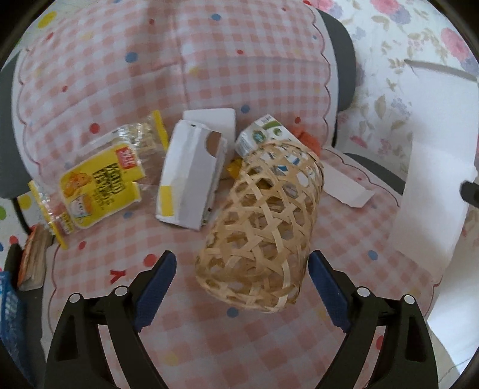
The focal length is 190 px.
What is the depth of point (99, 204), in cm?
19.1
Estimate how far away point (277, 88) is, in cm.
25.8
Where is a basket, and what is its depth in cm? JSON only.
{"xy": [260, 227], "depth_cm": 10.6}
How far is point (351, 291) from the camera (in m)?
0.067
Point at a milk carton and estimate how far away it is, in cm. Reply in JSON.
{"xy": [263, 134], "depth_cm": 23.2}
